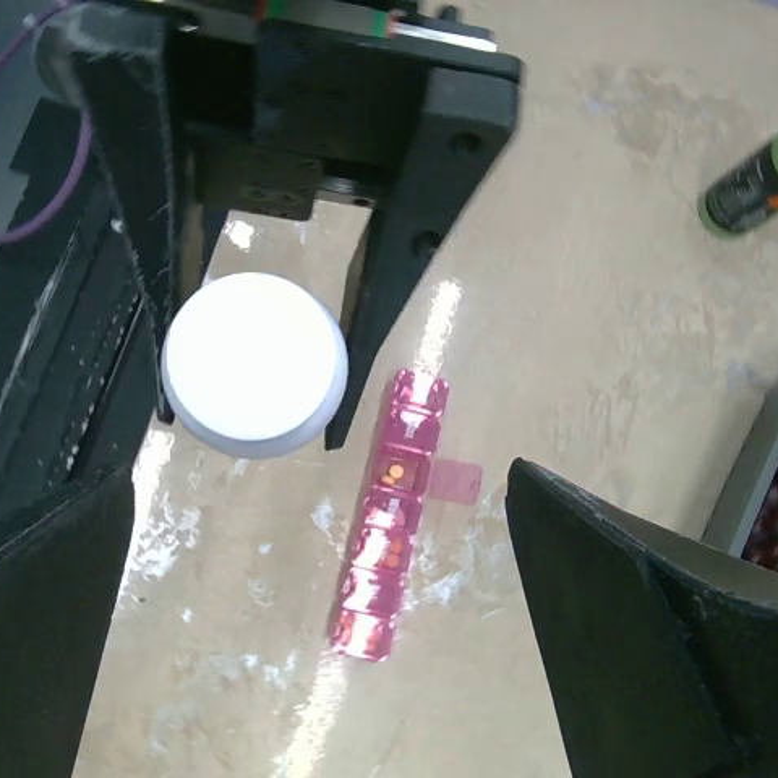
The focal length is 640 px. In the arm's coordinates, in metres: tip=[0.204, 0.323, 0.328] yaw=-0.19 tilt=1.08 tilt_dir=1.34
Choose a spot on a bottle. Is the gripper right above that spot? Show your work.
Bottle: at (255, 363)
Where the gripper would land: (296, 511)
Error right in the picture ≈ -0.015 m
Error up in the picture ≈ 0.026 m
Picture right, in the arm's axes = (cos(yaw), sin(yaw)) = (cos(-0.19), sin(-0.19)) = (0.982, -0.189)
Picture up, in the arm's axes = (-sin(yaw), cos(yaw)) = (0.189, 0.982)
Move = error right × picture right + error up × picture up = -0.015 × (0.982, -0.189) + 0.026 × (0.189, 0.982) = (-0.010, 0.028) m
Target = tip + move = (0.204, 0.323) + (-0.010, 0.028) = (0.194, 0.351) m
Distance to move = √((-0.010)² + 0.028²) = 0.030 m
Lined up (within 0.02 m)? 0.030 ≥ 0.02, so no
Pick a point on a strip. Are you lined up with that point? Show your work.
Strip: at (388, 527)
Where the gripper would land: (296, 511)
Error right in the picture ≈ 0.063 m
Error up in the picture ≈ -0.011 m
Picture right, in the arm's axes = (cos(yaw), sin(yaw)) = (cos(-0.19), sin(-0.19)) = (0.982, -0.189)
Picture up, in the arm's axes = (-sin(yaw), cos(yaw)) = (0.189, 0.982)
Move = error right × picture right + error up × picture up = 0.063 × (0.982, -0.189) + (-0.011) × (0.189, 0.982) = (0.060, -0.023) m
Target = tip + move = (0.204, 0.323) + (0.060, -0.023) = (0.264, 0.300) m
Distance to move = √(0.060² + (-0.023)²) = 0.064 m
Lined up (within 0.02 m)? 0.064 ≥ 0.02, so no
